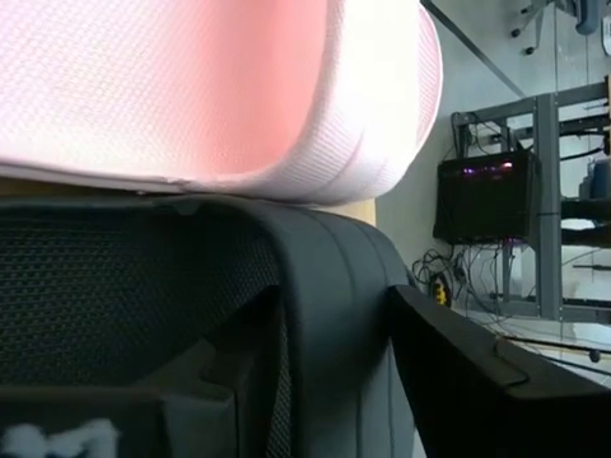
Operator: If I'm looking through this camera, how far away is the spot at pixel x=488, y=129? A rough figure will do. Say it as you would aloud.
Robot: Two hundred sixty-two centimetres
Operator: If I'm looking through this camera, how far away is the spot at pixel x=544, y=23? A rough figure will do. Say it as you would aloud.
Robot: Three hundred sixty-eight centimetres
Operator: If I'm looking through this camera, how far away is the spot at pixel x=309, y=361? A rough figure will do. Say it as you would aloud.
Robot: Eight centimetres
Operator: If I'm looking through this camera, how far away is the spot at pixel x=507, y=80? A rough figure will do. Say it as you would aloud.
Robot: Three hundred nineteen centimetres
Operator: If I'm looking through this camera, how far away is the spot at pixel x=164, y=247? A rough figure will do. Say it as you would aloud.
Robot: Twelve centimetres
